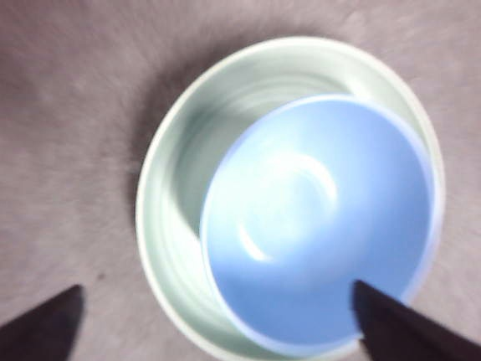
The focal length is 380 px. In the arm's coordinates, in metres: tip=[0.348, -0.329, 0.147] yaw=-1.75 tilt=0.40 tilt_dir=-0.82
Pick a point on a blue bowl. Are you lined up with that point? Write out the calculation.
Blue bowl: pixel (319, 201)
Going straight down, the gripper lands at: (177, 243)
Gap right in the image ~ 0.097 m
Gap up in the image ~ 0.023 m
Image right, in the arm's axes = (cos(yaw), sin(yaw)) = (cos(-1.75), sin(-1.75)) = (-0.178, -0.984)
Image up, in the arm's axes = (-sin(yaw), cos(yaw)) = (0.984, -0.178)
Move = gap right * image right + gap up * image up = 0.097 * (-0.178, -0.984) + 0.023 * (0.984, -0.178) = (0.005, -0.100) m
New position = tip + move = (0.348, -0.329) + (0.005, -0.100) = (0.353, -0.429) m
Distance to move = sqrt(0.005**2 + (-0.100)**2) = 0.100 m
Lined up (within 0.02 m)? 0.100 >= 0.02, so no
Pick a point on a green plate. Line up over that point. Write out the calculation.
Green plate: pixel (272, 73)
Going straight down, the gripper lands at: (177, 243)
Gap right in the image ~ 0.056 m
Gap up in the image ~ 0.101 m
Image right, in the arm's axes = (cos(yaw), sin(yaw)) = (cos(-1.75), sin(-1.75)) = (-0.178, -0.984)
Image up, in the arm's axes = (-sin(yaw), cos(yaw)) = (0.984, -0.178)
Move = gap right * image right + gap up * image up = 0.056 * (-0.178, -0.984) + 0.101 * (0.984, -0.178) = (0.089, -0.073) m
New position = tip + move = (0.348, -0.329) + (0.089, -0.073) = (0.437, -0.402) m
Distance to move = sqrt(0.089**2 + (-0.073)**2) = 0.115 m
Lined up before moving (within 0.02 m)? 0.115 >= 0.02, so no
